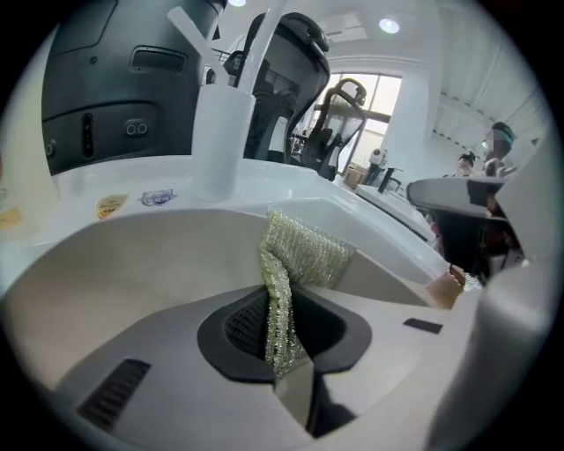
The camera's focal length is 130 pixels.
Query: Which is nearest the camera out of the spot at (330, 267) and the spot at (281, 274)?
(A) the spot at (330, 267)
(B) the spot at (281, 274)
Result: B
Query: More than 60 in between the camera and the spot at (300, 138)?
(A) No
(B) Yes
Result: B
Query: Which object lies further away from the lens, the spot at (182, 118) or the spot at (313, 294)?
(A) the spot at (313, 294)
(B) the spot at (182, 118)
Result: B
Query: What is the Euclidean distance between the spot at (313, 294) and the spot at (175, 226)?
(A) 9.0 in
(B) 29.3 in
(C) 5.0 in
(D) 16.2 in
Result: C
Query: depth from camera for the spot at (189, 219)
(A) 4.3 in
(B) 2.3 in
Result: A
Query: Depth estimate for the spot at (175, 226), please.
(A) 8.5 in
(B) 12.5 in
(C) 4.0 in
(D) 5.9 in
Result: C
